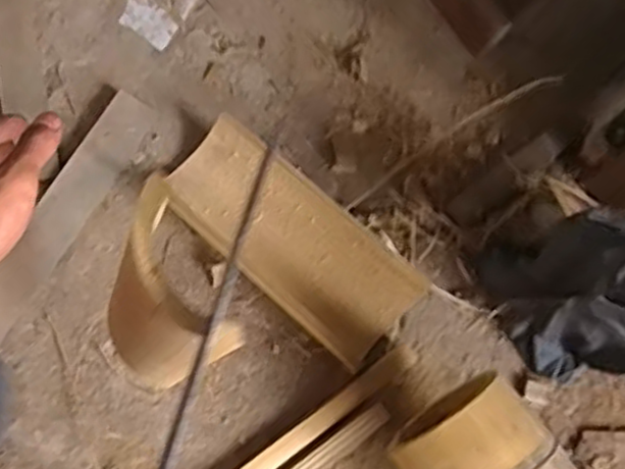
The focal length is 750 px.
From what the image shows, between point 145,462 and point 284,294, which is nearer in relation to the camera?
point 145,462

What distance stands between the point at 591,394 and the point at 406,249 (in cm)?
23.5

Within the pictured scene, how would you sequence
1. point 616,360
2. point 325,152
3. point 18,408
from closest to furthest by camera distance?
point 18,408
point 616,360
point 325,152

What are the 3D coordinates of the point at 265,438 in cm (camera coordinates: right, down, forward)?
(-4.8, 20.1, 74.0)

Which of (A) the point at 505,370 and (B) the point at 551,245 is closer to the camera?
(B) the point at 551,245

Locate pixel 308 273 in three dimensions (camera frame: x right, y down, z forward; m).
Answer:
(-0.008, 0.042, 0.811)

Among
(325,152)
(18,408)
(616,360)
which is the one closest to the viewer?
(18,408)

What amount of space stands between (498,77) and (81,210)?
0.520 m

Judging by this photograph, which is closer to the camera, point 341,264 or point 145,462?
point 145,462

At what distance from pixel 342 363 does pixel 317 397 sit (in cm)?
4.5

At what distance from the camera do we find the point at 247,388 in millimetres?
762

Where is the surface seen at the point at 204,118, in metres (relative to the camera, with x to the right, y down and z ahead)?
(-0.124, -0.132, 0.848)

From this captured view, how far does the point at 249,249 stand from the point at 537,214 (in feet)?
1.014

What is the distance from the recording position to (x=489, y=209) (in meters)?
0.865

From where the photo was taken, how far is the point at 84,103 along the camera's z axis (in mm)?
819

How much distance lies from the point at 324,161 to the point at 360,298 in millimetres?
173

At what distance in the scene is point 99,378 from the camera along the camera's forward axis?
2.379 feet

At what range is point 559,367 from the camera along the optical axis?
83.4 cm

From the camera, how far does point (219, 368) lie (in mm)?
772

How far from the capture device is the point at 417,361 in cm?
81.6

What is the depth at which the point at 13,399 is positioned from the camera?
698 millimetres

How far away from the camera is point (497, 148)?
36.55 inches

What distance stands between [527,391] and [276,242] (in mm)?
295
